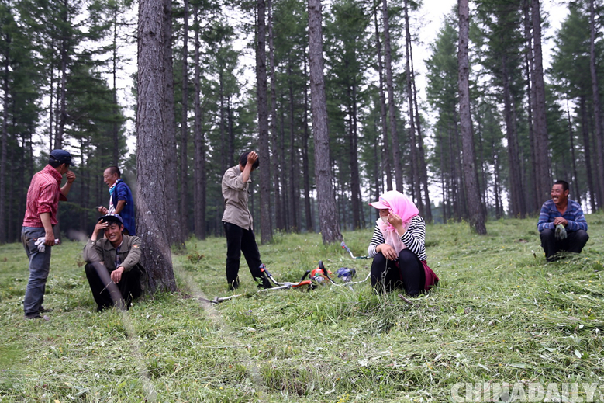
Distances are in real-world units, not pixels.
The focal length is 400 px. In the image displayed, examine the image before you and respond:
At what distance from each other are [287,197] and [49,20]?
20770 mm

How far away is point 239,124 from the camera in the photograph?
29.8 meters

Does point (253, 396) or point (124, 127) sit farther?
point (124, 127)

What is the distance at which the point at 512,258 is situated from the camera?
598cm

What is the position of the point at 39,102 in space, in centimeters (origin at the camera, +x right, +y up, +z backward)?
(-1618, 609, -2483)

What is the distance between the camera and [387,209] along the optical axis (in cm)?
410

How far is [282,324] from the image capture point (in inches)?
145

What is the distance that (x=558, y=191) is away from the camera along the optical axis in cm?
512

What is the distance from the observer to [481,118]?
36673 millimetres

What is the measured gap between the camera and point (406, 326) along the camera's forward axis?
315cm

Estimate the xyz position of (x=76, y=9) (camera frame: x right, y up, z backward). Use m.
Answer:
(-10.92, 9.30, -19.32)

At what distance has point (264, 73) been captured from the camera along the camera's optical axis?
13.1 metres

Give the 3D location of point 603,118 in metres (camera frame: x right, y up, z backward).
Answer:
(24.38, 6.70, -30.82)

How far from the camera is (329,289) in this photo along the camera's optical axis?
4720mm

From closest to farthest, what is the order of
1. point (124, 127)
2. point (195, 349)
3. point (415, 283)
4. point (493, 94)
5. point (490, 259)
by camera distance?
point (195, 349) → point (415, 283) → point (490, 259) → point (493, 94) → point (124, 127)

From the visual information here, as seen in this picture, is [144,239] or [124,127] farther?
[124,127]

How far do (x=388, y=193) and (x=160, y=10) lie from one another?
416cm

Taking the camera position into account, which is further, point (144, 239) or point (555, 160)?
point (555, 160)

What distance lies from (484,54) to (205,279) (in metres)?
22.4

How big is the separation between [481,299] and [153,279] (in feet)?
12.9

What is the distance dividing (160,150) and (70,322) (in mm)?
2331

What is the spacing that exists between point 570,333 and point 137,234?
4.85 meters

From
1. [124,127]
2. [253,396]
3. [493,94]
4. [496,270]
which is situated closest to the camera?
[253,396]
